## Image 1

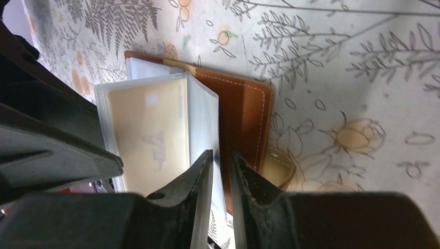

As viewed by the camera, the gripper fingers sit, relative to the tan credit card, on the right.
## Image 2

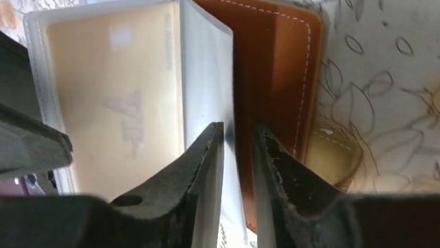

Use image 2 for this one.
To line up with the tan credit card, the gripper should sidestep left.
